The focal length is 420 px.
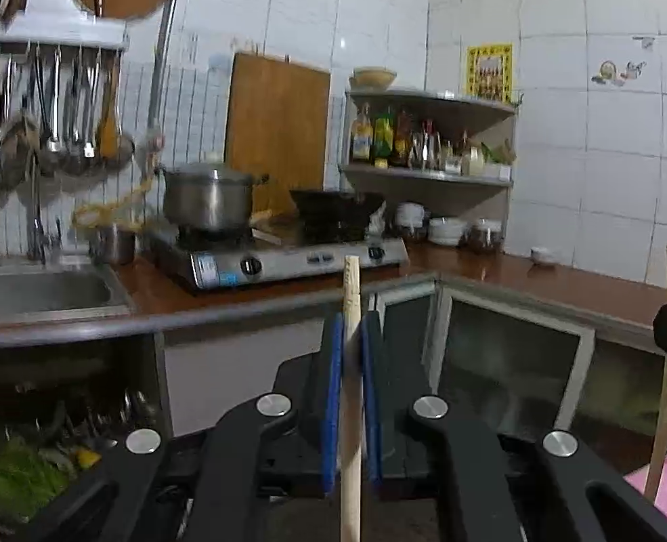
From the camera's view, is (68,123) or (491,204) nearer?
(68,123)

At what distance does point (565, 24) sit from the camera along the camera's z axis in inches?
52.60

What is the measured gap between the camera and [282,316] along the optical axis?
1032 mm

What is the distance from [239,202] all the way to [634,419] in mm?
1257

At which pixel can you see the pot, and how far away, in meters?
(209, 198), 0.998 meters

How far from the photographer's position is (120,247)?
1081 mm

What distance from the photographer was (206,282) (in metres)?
0.878

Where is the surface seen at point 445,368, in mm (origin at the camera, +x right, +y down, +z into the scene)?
(382, 343, 1380)

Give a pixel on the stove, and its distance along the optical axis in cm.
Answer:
[284,259], 101.9 cm

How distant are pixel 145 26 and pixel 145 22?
1.2 centimetres

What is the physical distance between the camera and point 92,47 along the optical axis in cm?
91.6

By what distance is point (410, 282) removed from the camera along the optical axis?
1243 millimetres

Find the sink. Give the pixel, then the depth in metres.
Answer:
(19, 293), 0.744 metres

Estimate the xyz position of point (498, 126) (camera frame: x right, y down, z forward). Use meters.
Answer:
(0.724, -0.623, 1.657)

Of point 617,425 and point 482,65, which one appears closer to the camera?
point 617,425

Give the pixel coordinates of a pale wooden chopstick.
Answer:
[349,442]

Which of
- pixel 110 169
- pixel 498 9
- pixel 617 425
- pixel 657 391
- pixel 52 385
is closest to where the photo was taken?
pixel 52 385

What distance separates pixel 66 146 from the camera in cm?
91.7

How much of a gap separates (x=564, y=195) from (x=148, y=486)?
5.771ft

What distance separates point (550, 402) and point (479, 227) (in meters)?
0.830

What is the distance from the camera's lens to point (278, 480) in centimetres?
6.8
